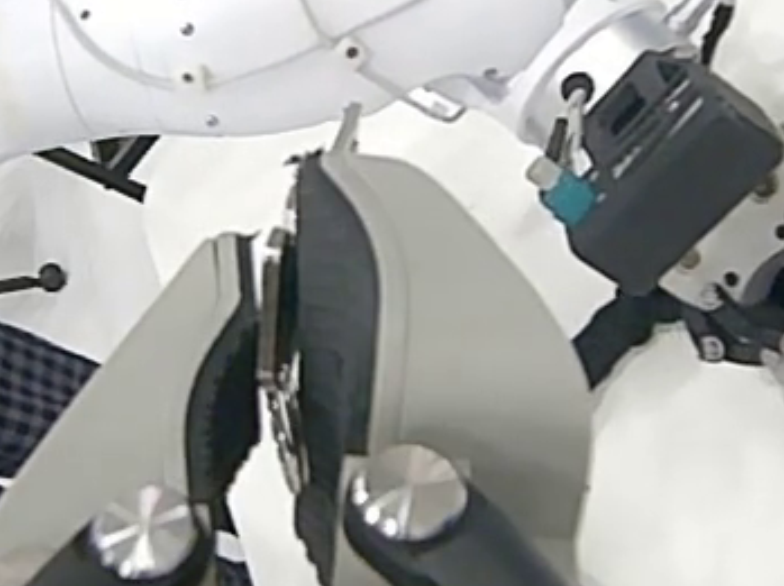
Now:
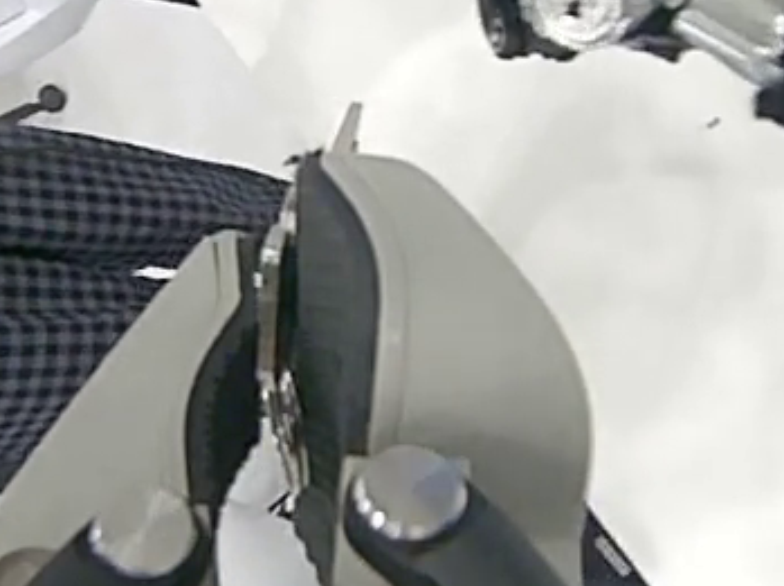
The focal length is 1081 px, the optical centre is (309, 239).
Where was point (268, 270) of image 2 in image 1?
on the gripper
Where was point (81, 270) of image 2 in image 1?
out of view
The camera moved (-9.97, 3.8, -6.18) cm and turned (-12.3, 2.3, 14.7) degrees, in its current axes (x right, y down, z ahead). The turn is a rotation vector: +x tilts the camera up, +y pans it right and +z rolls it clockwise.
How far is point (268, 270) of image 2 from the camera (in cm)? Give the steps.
In image 1: it moves with the camera, so can't triangulate
Estimated depth ≈ 12.2 cm
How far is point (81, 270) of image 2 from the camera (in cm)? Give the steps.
In image 1: out of view, so can't triangulate
Estimated depth ≈ 106.1 cm
